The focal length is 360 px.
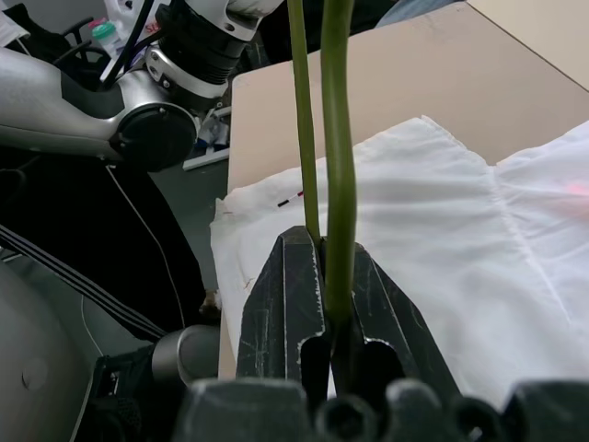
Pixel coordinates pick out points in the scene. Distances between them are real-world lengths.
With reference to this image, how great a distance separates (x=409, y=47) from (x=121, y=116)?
1.397 feet

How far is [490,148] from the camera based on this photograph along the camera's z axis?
0.340 m

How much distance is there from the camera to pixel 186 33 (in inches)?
10.09

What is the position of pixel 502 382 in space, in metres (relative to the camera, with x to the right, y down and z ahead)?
(0.123, 0.094, 0.208)

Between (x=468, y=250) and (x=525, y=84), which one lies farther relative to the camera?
(x=525, y=84)

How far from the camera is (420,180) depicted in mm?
336

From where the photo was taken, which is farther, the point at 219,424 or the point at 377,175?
the point at 377,175

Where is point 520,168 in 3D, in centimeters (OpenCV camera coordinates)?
(19.4, -4.4, 30.3)

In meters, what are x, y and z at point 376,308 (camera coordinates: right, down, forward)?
(0.015, 0.015, 0.064)

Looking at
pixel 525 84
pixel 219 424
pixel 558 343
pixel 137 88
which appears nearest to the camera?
pixel 219 424

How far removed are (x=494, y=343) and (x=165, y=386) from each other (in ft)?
1.061

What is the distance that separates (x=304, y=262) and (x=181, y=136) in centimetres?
25.7

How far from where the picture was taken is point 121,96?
28.3 centimetres

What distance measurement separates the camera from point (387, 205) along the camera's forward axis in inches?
12.86

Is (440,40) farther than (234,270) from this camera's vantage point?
Yes

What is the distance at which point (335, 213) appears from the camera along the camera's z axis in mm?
61

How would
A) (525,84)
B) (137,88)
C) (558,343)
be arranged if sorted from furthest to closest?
(525,84) → (137,88) → (558,343)

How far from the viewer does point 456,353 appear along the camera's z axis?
0.746 feet

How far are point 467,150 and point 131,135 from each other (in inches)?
11.88

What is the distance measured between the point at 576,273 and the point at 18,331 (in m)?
0.380

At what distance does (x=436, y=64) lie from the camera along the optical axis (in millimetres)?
471

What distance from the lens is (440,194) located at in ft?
1.037

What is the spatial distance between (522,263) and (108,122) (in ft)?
1.056
